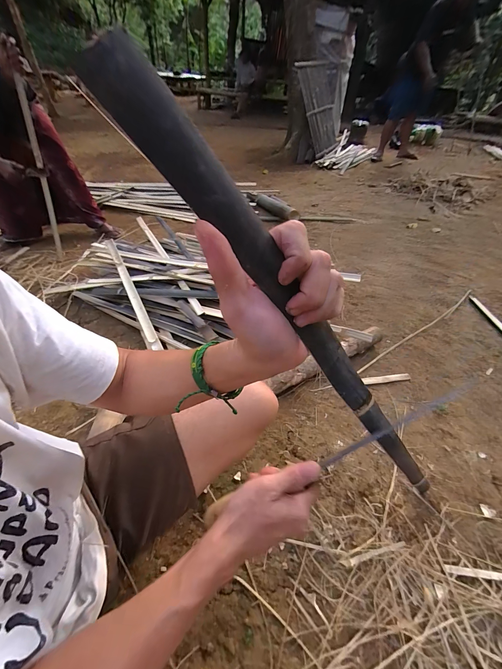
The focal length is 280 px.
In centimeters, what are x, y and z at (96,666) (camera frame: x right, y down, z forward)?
(-12.9, 27.6, 22.8)

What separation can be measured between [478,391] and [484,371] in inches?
4.54

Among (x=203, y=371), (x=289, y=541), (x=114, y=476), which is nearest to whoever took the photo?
(x=203, y=371)

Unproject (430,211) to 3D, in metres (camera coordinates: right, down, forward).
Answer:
(1.313, -0.899, 2.010)

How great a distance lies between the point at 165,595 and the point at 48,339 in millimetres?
267

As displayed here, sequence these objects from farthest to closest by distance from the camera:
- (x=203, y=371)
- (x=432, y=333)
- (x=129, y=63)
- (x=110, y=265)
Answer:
(x=110, y=265) > (x=432, y=333) > (x=203, y=371) > (x=129, y=63)

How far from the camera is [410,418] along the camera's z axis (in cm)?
82.3

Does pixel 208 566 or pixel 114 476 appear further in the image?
pixel 114 476

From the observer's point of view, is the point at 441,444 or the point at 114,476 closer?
the point at 114,476

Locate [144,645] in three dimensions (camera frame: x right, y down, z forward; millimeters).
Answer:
(-92, 269, 238)

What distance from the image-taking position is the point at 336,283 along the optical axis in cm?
20.8

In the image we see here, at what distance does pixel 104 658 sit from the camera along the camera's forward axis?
0.760ft

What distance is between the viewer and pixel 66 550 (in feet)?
1.033

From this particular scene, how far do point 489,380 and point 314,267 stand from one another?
1093 millimetres

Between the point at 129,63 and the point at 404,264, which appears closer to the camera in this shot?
the point at 129,63

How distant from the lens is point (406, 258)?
1570 millimetres

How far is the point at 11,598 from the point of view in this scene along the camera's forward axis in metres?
0.238

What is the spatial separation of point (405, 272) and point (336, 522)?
126.9 cm

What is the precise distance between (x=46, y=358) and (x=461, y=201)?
2.873 metres

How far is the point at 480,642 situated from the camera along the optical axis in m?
0.501

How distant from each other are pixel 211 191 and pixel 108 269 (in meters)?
1.384

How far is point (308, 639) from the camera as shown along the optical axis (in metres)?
0.495

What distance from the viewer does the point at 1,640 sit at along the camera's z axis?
0.222 m
